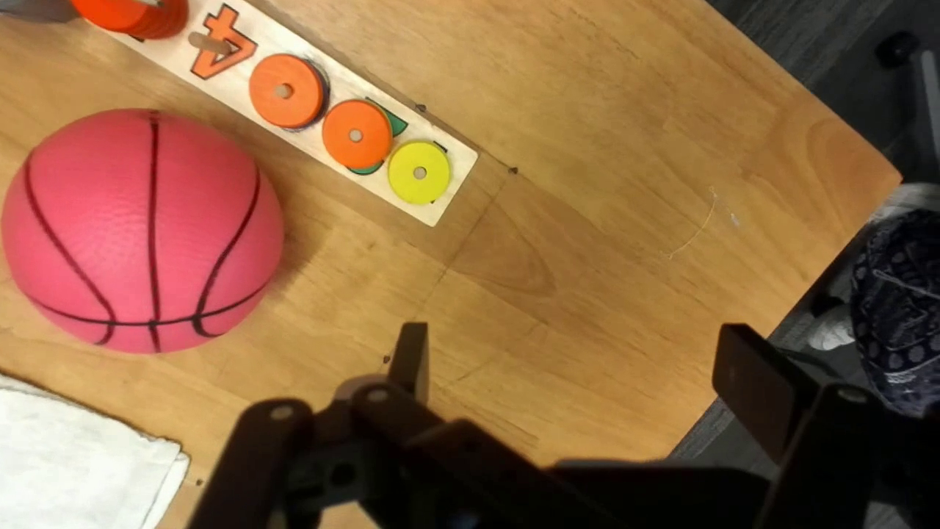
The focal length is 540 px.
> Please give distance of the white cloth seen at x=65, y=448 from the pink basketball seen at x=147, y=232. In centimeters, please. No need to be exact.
24 cm
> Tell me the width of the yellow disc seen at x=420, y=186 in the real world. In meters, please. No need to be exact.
0.04 m
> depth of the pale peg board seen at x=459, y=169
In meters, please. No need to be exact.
0.32 m
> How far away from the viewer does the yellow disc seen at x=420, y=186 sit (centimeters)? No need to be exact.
31 cm
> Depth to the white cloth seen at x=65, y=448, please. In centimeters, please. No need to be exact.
36 cm
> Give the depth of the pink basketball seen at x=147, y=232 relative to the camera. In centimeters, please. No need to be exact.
22 cm
